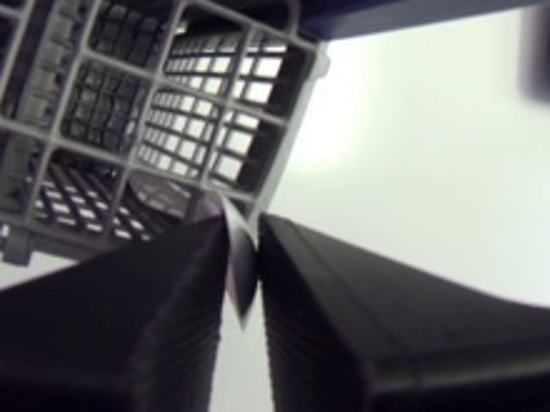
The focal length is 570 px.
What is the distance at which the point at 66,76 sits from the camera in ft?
0.354

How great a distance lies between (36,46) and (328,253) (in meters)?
0.072

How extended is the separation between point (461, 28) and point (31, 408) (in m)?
0.325

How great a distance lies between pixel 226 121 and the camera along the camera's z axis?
0.131 metres

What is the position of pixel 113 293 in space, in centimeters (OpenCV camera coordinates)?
(-1.8, 1.1, 6.3)

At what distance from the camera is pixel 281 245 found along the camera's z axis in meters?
0.090

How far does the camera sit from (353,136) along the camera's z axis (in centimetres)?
29.1

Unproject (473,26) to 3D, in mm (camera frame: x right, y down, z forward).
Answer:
(123, -105, 318)

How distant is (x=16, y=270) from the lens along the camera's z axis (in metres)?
0.227

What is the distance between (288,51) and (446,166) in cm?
22.0

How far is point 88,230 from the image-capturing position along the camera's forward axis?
12.2 centimetres

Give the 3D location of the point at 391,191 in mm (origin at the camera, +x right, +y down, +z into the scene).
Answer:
(64, -7, 311)

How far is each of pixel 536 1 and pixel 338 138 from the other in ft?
0.706

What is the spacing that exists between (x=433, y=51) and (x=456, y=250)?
12.7 cm

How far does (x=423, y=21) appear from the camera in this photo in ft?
0.318

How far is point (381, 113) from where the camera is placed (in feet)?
0.974

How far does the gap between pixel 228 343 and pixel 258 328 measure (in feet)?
0.057

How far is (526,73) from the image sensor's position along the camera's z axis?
0.350m
